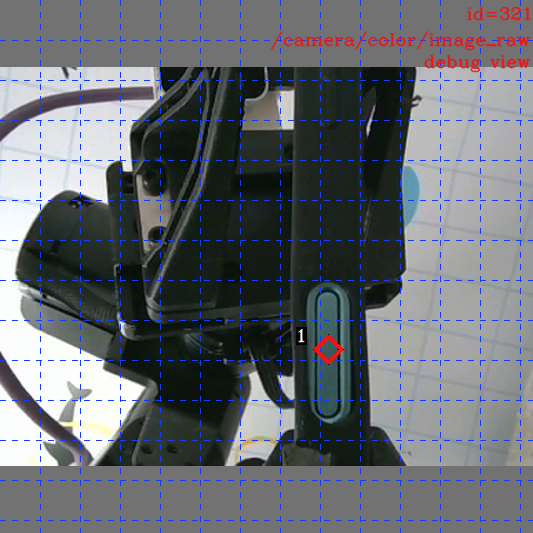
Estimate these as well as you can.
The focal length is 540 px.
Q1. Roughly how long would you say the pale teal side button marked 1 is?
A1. 0.019 m

